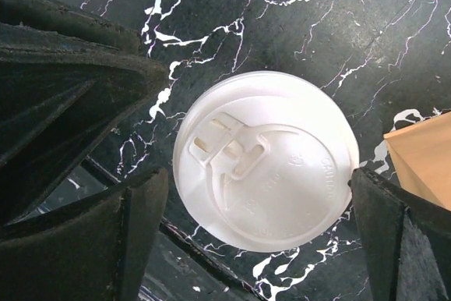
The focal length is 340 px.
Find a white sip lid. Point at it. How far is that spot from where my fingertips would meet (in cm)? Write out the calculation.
Where the fingertips would meet: pixel (256, 173), depth ≈ 14.9 cm
White sip lid: pixel (266, 150), depth ≈ 14.7 cm
Ahead = object depth - fingertip depth = 14.7 - 14.9 = -0.2 cm
Right of the fingertips ≈ 0.4 cm
Down from the fingertips ≈ -1.0 cm
Total distance = √(ahead² + right² + down²) = √((-0.2)² + 0.4² + (-1.0)²) = 1.1 cm
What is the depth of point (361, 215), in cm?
13.5
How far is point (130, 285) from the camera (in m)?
0.114
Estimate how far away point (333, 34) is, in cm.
25.1
